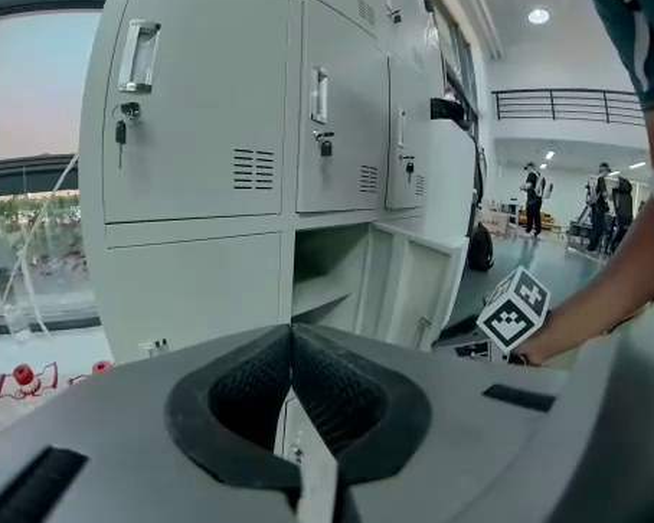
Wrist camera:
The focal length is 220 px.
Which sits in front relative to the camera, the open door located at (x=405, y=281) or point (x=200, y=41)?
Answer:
point (x=200, y=41)
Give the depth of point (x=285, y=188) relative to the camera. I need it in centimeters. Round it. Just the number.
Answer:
35
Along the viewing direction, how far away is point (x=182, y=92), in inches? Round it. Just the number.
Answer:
7
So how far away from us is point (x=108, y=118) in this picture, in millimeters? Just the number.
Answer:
141
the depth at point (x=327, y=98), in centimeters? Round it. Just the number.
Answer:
35
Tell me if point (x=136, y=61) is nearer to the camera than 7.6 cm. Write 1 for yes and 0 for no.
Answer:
0
